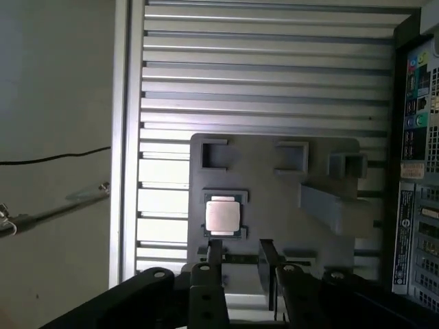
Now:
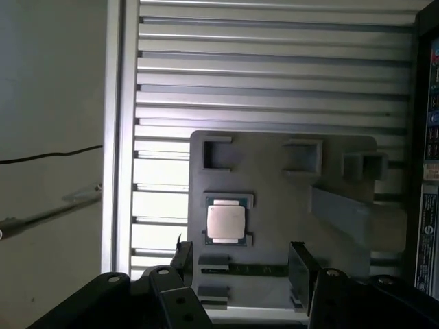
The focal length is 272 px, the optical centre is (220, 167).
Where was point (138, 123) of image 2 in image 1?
[143, 127]
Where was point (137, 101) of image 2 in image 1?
[142, 106]
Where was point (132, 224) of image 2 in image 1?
[137, 219]
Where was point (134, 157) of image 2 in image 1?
[139, 157]
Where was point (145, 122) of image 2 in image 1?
[150, 126]
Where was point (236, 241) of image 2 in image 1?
[232, 234]
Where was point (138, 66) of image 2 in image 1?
[143, 75]
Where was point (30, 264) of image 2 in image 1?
[35, 262]
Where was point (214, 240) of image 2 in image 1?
[212, 233]
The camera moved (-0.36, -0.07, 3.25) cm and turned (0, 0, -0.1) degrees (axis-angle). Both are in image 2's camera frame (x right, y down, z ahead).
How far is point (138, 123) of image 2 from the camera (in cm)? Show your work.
Match in image 1: (143, 127)
Lens distortion: small
Without the rotation = (143, 127) rotated by (0, 0, 0.1) degrees = (143, 127)
Parallax in x = 143 - 138 = 5 px, too small to triangulate
Estimated depth: about 32.4 cm
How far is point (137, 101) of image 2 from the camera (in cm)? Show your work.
Match in image 1: (142, 106)
Lens distortion: small
Without the rotation = (142, 106) rotated by (0, 0, 0.1) degrees = (142, 106)
Parallax in x = 142 - 137 = 5 px, too small to triangulate
Estimated depth: about 32.2 cm
